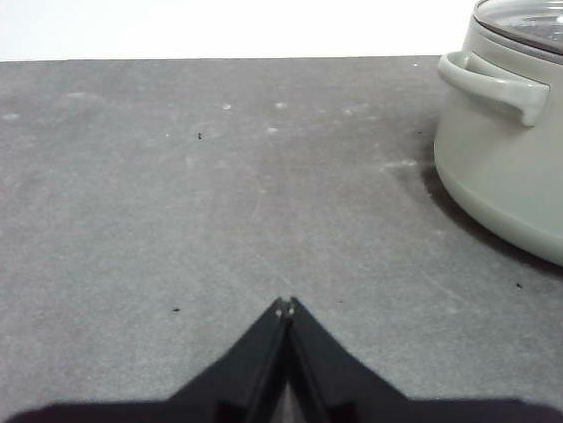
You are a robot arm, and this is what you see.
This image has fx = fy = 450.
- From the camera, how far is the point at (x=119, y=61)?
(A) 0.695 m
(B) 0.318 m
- A
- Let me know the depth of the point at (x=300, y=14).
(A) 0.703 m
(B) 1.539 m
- A
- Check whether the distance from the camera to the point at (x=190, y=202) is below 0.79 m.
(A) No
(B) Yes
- B
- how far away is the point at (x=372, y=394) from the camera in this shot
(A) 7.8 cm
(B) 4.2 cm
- A
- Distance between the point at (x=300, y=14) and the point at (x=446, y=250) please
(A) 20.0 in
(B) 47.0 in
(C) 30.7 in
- A
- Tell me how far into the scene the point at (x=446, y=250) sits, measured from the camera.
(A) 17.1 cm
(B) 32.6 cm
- B
